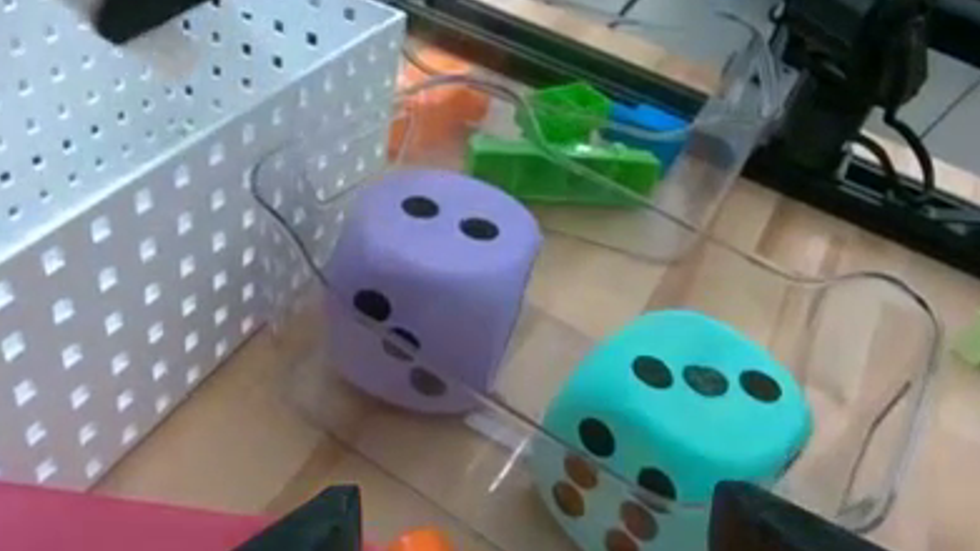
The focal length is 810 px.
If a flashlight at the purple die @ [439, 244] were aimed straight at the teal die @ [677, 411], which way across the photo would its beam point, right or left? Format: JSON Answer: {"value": "right"}
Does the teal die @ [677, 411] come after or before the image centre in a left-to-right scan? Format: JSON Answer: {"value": "after"}
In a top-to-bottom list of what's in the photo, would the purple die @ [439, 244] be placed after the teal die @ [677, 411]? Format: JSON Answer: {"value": "no"}
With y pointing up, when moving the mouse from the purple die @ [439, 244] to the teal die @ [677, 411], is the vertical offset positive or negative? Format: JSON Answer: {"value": "negative"}
